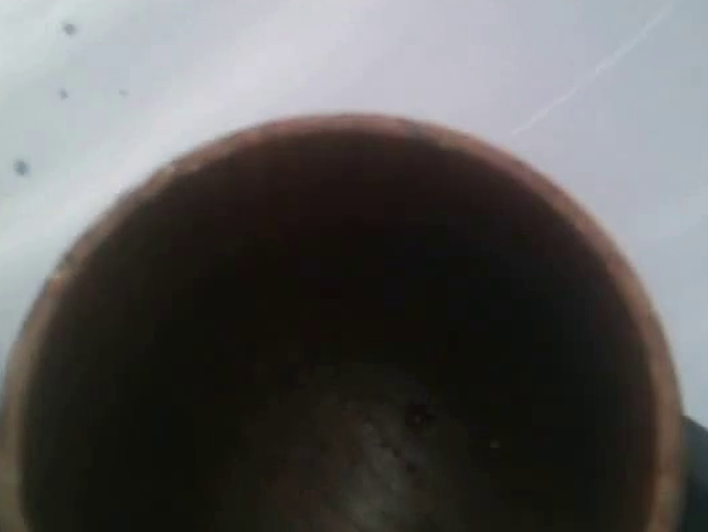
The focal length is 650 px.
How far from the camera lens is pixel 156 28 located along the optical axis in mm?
436

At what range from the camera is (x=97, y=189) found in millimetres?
463

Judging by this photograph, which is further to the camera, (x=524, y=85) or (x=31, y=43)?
(x=31, y=43)

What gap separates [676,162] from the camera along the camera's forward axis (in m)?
0.36

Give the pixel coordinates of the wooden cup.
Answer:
[342, 351]

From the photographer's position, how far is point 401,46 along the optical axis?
0.39 m

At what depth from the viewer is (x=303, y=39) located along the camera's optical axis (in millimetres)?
410

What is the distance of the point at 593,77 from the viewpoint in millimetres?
363

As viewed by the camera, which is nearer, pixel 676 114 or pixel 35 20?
pixel 676 114

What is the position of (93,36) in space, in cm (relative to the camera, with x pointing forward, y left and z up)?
(44.9, 18.3, 16.1)

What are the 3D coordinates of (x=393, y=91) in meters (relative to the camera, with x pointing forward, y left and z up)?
(0.399, -0.025, 0.108)

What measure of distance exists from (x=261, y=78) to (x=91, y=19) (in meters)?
0.14

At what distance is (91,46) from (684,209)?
39.4 cm

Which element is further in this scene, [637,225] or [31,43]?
[31,43]

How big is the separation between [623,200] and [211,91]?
0.27m

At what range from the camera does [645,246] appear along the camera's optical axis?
36.8cm

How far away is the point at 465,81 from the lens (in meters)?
0.39

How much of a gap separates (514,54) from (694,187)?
122 mm
